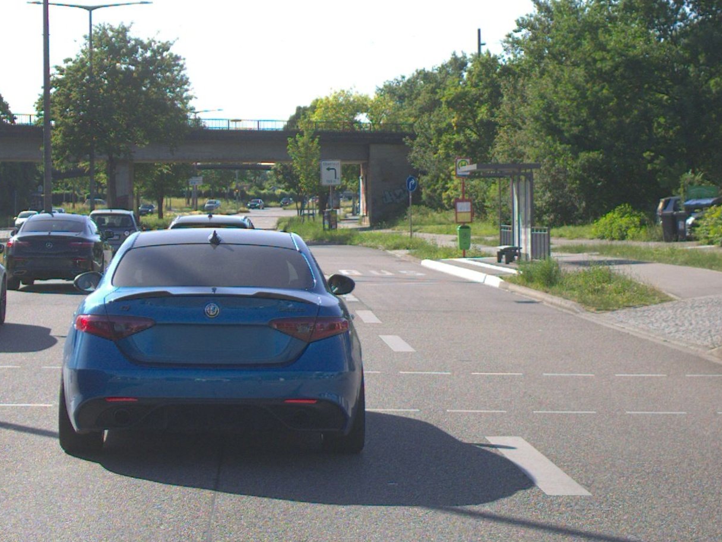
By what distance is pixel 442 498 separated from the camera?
1111 cm

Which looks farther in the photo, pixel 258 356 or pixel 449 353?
pixel 449 353

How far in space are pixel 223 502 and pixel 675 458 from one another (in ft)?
11.8

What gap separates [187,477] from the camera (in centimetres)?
1177

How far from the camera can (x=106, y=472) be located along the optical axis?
1200 centimetres

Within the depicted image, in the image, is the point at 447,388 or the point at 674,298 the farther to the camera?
the point at 674,298

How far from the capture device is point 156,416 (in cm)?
1130

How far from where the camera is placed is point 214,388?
11349mm

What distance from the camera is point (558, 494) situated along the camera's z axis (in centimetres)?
1139

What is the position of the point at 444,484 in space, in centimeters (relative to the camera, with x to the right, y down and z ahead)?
(48, 121, 1176)

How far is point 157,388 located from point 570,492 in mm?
2385

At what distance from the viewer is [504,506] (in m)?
10.8

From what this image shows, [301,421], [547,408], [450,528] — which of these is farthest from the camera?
[547,408]

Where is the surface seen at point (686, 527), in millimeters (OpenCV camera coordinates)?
(1621, 1270, 10247)

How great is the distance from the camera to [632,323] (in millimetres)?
29466

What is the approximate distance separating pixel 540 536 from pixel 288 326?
2.27 m

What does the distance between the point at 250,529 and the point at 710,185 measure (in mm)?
64726

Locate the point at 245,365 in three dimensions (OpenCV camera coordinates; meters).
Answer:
(-0.64, 0.52, 11.35)

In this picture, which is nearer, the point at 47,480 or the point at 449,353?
the point at 47,480

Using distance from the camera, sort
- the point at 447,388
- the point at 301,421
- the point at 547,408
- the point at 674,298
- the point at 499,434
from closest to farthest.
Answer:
the point at 301,421, the point at 499,434, the point at 547,408, the point at 447,388, the point at 674,298

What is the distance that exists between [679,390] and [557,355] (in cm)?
455

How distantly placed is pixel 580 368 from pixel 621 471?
880 cm

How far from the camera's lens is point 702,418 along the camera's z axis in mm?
15912
